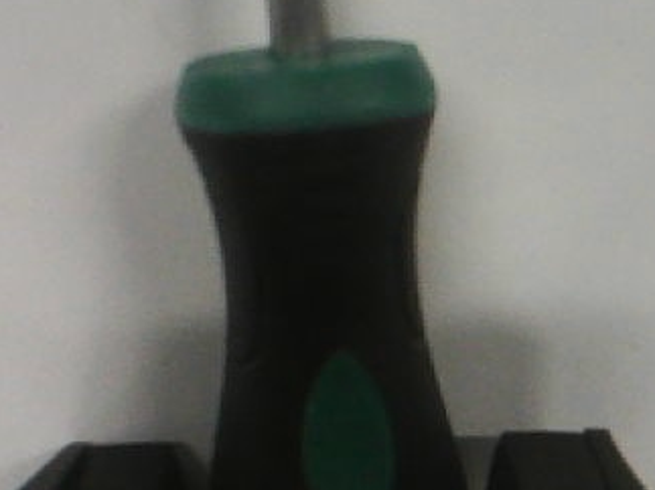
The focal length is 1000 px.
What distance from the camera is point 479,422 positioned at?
0.431ft

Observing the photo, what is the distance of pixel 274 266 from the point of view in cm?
9.5

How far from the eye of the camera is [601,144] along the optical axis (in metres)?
0.122

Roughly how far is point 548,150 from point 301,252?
42 millimetres

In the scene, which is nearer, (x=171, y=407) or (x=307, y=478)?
(x=307, y=478)

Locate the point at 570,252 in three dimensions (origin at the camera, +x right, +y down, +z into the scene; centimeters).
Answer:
(3.0, 0.1, 12.5)

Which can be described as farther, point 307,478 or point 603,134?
point 603,134

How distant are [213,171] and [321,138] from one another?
0.037 feet

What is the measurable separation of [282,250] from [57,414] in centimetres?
4.9

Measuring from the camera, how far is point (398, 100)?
0.098m

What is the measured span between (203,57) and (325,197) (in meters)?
0.027

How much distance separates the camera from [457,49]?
0.118 meters

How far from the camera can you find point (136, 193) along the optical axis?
12.0 cm

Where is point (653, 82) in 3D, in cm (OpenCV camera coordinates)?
(3.9, -2.0, 12.0)

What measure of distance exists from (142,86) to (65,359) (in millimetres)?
36

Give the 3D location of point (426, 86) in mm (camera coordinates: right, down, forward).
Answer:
(10, -16, 100)

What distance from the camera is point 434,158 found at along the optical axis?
0.400ft

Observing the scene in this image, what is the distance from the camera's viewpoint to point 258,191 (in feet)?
0.313

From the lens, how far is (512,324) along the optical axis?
0.127m

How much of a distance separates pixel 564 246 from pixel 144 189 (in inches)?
2.05

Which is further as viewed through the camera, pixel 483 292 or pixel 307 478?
pixel 483 292
